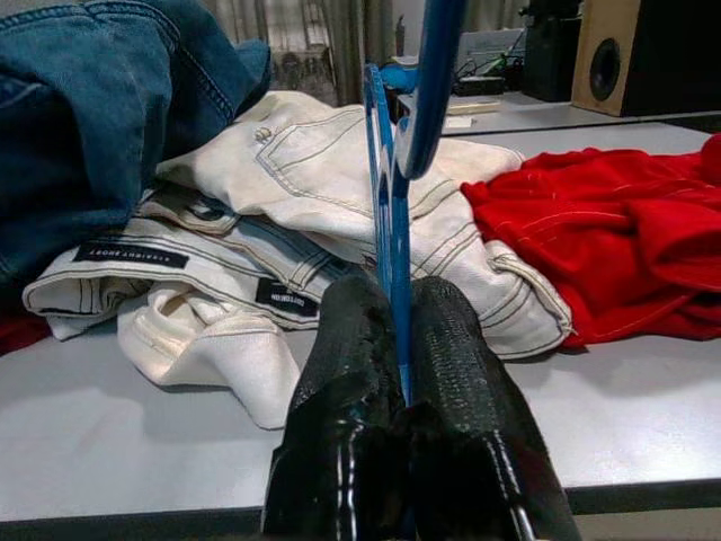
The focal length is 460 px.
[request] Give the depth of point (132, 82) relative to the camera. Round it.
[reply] about 23 centimeters
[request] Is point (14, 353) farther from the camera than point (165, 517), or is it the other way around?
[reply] point (14, 353)
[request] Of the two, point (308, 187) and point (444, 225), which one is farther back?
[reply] point (308, 187)
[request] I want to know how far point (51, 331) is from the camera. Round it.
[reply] about 29 centimeters
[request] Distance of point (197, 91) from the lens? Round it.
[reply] about 34 centimeters
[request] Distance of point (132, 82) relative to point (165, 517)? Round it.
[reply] about 20 centimeters
